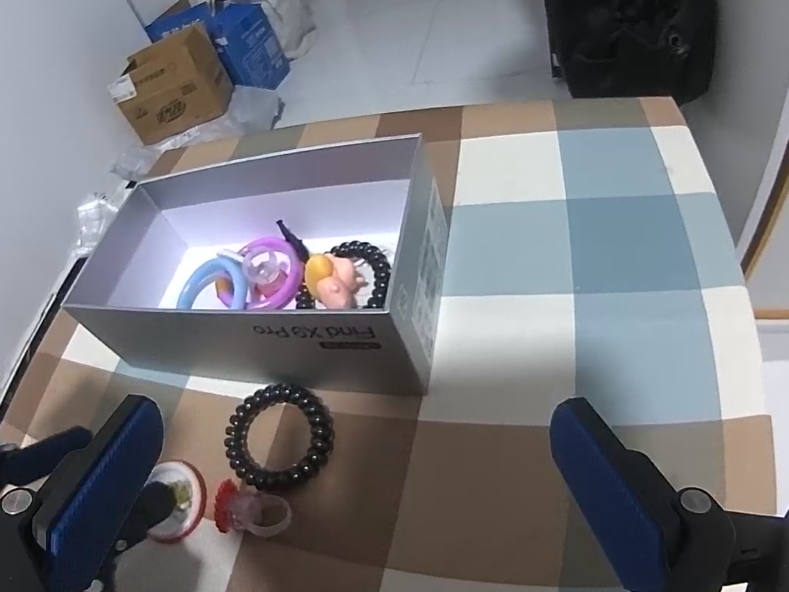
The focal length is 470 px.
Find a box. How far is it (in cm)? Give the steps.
Pixel: (365, 189)
Edge pixels: (249, 382), (263, 156)
Span in the image = √((263 - 249)² + (382 - 156)²) = 226 px
Real span ≈ 11.4 cm
Depth = focal length × real span / span in the image = 470 × 11.4 / 226 = 23.7 cm
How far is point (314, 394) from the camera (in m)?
0.198
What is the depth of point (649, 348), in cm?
16.4
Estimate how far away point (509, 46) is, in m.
1.180
